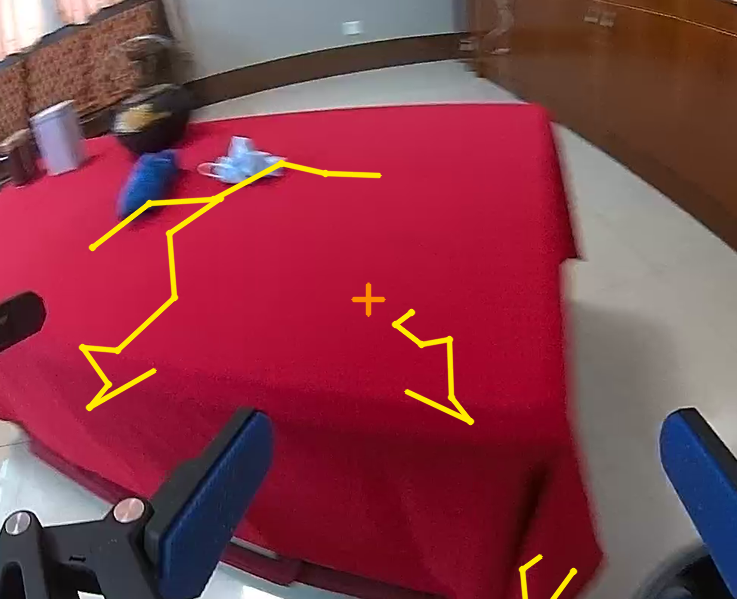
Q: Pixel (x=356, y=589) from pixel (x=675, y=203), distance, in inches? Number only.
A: 50.8
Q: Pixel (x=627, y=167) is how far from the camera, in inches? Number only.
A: 51.7
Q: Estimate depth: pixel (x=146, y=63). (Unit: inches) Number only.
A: 81.2
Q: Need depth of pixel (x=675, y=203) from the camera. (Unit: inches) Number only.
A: 44.4
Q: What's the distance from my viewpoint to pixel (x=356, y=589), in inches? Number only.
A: 18.9
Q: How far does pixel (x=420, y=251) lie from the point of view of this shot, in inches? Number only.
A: 13.8
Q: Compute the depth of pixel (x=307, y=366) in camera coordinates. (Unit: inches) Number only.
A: 11.0
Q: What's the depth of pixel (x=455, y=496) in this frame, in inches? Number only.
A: 10.6
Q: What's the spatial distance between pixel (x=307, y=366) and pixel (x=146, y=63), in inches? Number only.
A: 98.4
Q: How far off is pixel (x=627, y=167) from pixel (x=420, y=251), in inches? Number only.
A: 51.8
